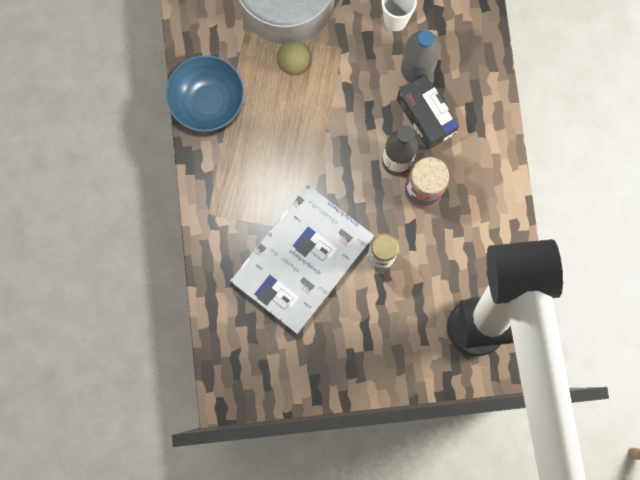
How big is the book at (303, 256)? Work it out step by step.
Physical size ~ 24.2 cm
Edges: (263, 307), (340, 210)
Apparent size = sqrt((340 - 263)**2 + (307 - 210)**2) = 124 px
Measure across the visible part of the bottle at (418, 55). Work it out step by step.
Physical size ~ 6.4 cm
Edges: (404, 52), (437, 60)
Apparent size = sqrt((437 - 404)**2 + (60 - 52)**2) = 34 px
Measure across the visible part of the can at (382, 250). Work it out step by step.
Physical size ~ 5.2 cm
Edges: (370, 245), (395, 257)
Apparent size = sqrt((395 - 370)**2 + (257 - 245)**2) = 28 px
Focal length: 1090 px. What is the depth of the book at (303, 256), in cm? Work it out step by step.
Distance = focal length * physical size / apparent size = 1090 * 24.2 / 124 = 212.7 cm
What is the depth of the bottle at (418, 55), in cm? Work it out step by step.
Distance = focal length * physical size / apparent size = 1090 * 6.4 / 34 = 205.2 cm
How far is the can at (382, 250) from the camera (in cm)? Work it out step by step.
Distance = focal length * physical size / apparent size = 1090 * 5.2 / 28 = 202.4 cm
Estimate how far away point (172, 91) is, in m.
2.154
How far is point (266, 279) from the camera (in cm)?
211.2
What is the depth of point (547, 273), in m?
1.541
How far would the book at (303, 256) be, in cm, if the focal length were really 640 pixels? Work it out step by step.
Distance = focal length * physical size / apparent size = 640 * 24.2 / 124 = 124.9 cm
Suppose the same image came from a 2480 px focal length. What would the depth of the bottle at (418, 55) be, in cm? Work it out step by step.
Distance = focal length * physical size / apparent size = 2480 * 6.4 / 34 = 466.8 cm
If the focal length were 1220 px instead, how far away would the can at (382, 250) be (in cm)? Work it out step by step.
Distance = focal length * physical size / apparent size = 1220 * 5.2 / 28 = 226.6 cm
